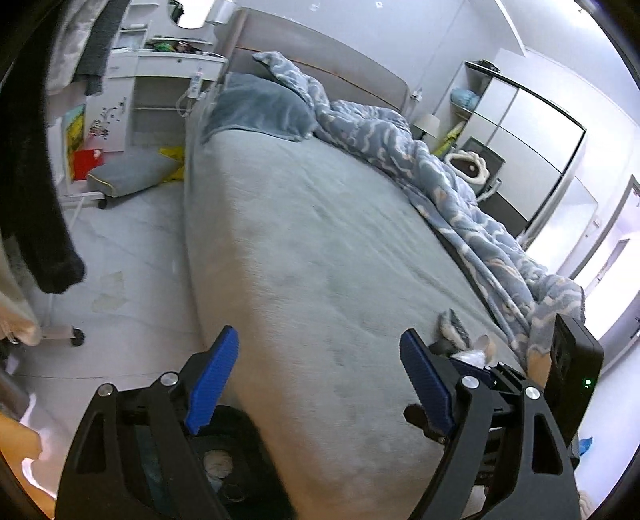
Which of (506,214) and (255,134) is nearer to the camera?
(255,134)

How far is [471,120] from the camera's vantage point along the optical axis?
70.94 inches

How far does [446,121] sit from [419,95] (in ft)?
2.076

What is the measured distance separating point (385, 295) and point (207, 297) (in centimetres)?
33.6

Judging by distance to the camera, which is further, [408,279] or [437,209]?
[437,209]

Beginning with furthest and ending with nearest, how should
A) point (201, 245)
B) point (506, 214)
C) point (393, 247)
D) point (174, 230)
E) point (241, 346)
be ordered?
point (506, 214)
point (174, 230)
point (201, 245)
point (393, 247)
point (241, 346)

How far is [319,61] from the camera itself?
121.9 cm

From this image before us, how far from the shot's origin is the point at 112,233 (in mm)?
701

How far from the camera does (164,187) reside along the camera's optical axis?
1.016 meters

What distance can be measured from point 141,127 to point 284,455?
5.939 feet

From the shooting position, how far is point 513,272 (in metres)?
0.474

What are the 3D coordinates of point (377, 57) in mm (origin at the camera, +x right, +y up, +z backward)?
(481, 1691, -1433)

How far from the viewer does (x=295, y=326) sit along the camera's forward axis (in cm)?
27.5

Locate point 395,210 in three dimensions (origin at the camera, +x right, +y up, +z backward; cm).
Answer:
(21.7, 15.1, -65.1)

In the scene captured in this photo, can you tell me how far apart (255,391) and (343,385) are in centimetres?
11.7

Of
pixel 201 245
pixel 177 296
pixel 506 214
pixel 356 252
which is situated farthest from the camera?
pixel 506 214

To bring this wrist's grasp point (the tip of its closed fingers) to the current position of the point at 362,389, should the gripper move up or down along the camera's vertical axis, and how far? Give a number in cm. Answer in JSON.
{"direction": "down", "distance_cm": 9.6}

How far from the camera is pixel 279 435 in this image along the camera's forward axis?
0.228 meters

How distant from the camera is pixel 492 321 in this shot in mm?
445

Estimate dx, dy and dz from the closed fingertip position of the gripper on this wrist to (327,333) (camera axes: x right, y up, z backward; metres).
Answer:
(0.010, -0.043, -0.144)

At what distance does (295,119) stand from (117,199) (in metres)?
0.867

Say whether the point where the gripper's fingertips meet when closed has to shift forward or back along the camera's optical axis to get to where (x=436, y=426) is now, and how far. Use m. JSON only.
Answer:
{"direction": "back", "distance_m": 0.067}

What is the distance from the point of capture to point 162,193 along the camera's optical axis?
0.973 m

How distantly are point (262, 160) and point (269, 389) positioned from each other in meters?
0.498

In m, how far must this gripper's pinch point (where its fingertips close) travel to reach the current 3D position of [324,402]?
0.137

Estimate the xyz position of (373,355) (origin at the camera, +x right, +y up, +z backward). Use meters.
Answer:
(0.064, -0.105, -0.268)

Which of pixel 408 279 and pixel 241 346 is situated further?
pixel 408 279
